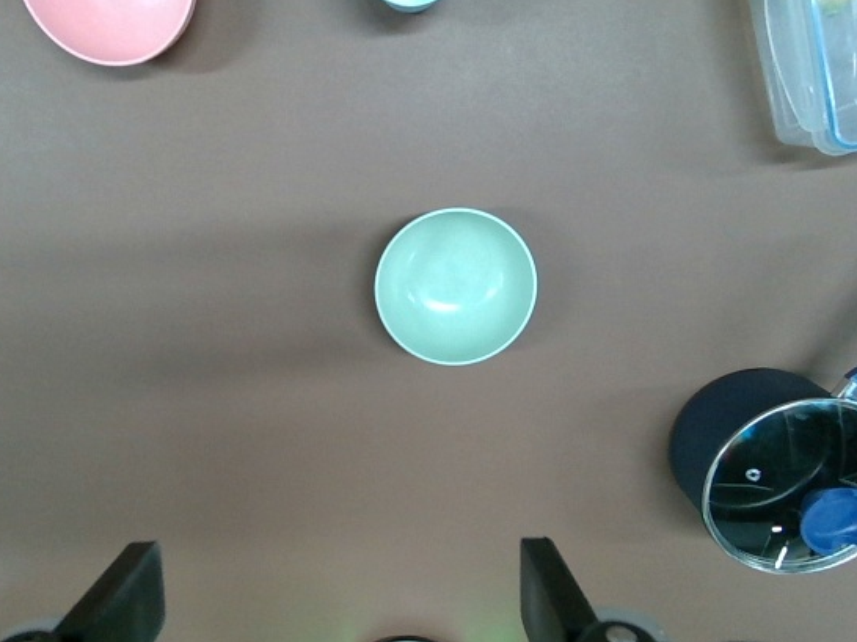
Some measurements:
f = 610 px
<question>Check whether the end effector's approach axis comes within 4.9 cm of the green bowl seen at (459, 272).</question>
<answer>no</answer>
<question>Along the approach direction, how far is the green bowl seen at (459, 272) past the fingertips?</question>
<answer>That'd be 15.3 in.</answer>
